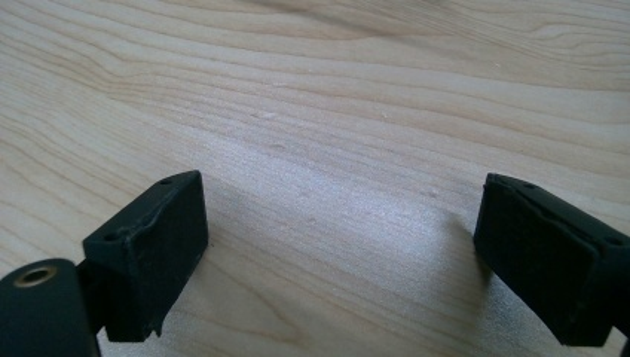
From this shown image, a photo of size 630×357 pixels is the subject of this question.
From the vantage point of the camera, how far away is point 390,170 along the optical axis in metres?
0.111

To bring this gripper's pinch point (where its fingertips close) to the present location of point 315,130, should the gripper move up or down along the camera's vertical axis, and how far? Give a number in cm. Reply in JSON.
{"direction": "up", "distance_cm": 2.4}

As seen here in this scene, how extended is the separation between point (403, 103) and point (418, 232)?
5.1 centimetres

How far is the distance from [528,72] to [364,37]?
6.9 cm

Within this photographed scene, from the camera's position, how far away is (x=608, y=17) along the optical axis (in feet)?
0.481

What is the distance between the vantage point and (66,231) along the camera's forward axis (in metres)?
0.102

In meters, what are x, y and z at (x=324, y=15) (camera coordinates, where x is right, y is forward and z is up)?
(0.005, 0.146, 0.074)

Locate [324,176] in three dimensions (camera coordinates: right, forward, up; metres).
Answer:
(0.003, 0.110, 0.001)

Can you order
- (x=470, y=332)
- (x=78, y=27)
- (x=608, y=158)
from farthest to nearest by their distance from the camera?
(x=78, y=27) > (x=608, y=158) > (x=470, y=332)

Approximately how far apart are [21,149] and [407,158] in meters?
0.138

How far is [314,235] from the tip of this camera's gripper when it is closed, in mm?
18

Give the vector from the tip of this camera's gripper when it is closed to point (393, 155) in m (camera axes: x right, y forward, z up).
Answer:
(0.019, 0.002, 0.015)

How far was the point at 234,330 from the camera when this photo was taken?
3.51 inches

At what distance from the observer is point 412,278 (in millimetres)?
95

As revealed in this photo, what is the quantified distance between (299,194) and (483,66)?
3.72 inches

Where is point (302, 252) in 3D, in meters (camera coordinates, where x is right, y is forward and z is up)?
(-0.004, 0.099, -0.023)

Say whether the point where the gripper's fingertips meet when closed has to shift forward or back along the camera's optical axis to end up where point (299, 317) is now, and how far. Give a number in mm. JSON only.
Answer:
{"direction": "back", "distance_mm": 22}

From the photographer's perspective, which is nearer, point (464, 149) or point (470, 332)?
point (470, 332)

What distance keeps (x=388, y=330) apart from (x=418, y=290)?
1.4cm

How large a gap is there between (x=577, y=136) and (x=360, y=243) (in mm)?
91

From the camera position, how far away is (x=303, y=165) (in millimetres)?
112

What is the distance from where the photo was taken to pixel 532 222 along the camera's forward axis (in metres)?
0.069

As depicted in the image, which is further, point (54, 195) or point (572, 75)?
point (572, 75)

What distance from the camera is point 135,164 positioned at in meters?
0.113

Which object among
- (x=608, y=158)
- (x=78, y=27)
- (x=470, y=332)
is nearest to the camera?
(x=470, y=332)

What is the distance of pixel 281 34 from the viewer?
14.1cm
